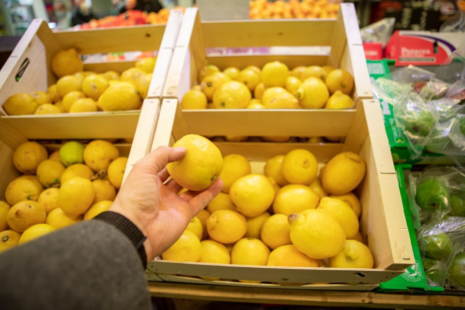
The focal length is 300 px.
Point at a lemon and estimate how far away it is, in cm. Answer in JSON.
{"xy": [316, 234], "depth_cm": 41.1}
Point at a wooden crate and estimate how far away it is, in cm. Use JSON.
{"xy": [369, 192], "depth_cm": 49.1}
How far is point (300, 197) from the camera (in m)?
0.50
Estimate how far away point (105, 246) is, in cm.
27.1
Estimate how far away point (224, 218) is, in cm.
48.0
